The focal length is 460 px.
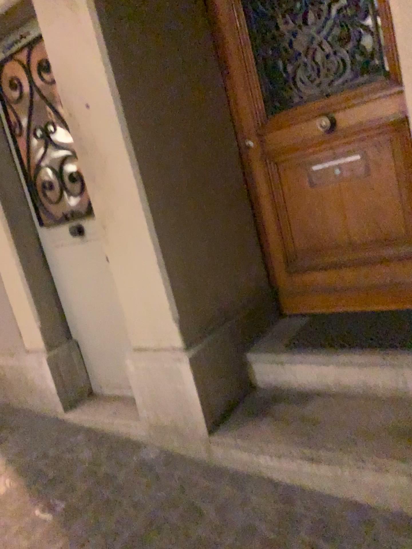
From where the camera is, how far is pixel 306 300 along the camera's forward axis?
234 centimetres

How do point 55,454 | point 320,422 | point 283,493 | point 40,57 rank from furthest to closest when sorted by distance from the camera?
point 55,454 → point 40,57 → point 320,422 → point 283,493

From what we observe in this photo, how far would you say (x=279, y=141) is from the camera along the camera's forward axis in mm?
2203

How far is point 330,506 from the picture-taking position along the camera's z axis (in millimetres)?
1533

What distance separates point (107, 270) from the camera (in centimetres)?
208

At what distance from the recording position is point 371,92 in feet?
6.26

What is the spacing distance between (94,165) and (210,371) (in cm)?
94

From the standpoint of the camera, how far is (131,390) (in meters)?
2.15

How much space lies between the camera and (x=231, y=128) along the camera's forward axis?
7.45 ft

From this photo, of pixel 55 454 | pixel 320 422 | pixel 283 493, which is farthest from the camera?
pixel 55 454

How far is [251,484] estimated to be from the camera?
1716 mm

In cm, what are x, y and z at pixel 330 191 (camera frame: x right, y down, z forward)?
(58, -36, 212)

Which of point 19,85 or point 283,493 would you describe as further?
point 19,85

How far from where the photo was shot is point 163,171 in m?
1.80

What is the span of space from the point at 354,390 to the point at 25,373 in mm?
1701

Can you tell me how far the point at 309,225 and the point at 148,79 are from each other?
39.4 inches

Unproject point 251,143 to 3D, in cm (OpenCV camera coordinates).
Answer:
(23, -62, 227)

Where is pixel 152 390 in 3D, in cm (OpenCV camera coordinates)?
(-22, 51, 193)

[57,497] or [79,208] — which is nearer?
[57,497]

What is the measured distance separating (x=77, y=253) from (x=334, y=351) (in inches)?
50.1

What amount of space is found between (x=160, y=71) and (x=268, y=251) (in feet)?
3.33

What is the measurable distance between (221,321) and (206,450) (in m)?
0.53

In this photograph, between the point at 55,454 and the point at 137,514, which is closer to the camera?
the point at 137,514
